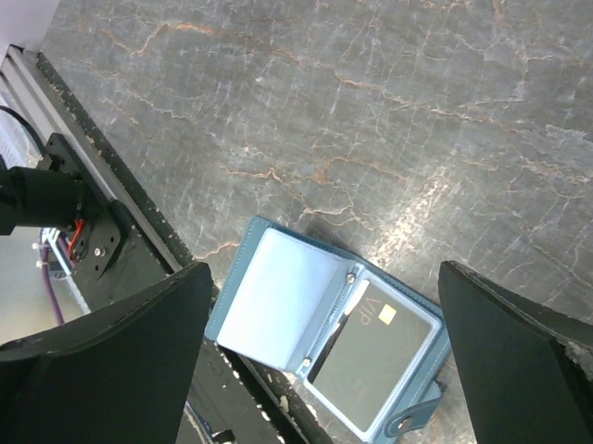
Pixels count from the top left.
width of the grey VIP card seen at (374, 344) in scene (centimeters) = 5.1
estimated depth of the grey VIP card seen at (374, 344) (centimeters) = 25.7
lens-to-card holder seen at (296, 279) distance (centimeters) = 27.0
